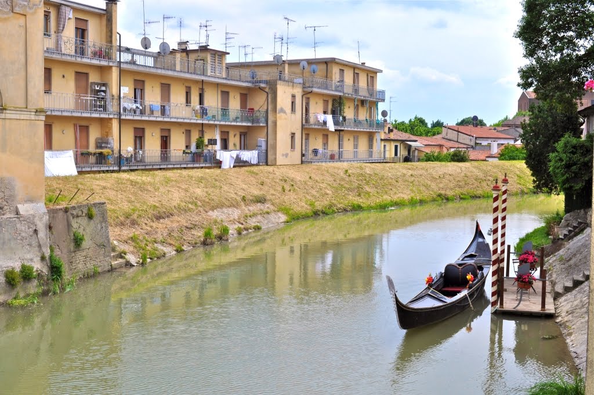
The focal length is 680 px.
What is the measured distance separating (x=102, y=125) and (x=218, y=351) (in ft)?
82.3

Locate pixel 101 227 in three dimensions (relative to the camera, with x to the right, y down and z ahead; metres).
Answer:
(-7.11, 1.11, 24.77)

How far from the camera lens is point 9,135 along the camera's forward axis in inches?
800

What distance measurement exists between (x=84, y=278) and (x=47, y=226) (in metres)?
2.97

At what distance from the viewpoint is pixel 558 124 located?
36062 mm

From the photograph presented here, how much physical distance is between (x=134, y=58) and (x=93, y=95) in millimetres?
3982

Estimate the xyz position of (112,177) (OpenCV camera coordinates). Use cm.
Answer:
(-900, -98, 3334)

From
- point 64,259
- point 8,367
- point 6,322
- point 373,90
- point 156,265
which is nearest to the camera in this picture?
point 8,367

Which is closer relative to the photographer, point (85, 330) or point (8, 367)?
point (8, 367)

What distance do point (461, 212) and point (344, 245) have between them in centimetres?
1759

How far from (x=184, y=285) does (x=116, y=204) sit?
24.3 ft

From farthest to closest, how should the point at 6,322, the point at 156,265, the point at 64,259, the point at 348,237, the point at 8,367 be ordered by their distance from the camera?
1. the point at 348,237
2. the point at 156,265
3. the point at 64,259
4. the point at 6,322
5. the point at 8,367

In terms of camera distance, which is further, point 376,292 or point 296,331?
point 376,292

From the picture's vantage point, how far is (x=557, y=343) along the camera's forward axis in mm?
17203

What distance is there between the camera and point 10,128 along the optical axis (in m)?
20.4

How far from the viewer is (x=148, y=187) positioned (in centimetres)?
3391

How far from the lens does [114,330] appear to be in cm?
1912

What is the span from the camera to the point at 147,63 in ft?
135

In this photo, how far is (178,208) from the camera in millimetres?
33344

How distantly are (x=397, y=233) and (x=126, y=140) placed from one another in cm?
1678

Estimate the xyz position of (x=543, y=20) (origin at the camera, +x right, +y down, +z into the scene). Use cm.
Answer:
(863, -618, 2386)

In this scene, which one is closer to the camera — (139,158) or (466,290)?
(466,290)

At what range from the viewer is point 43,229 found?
2141cm
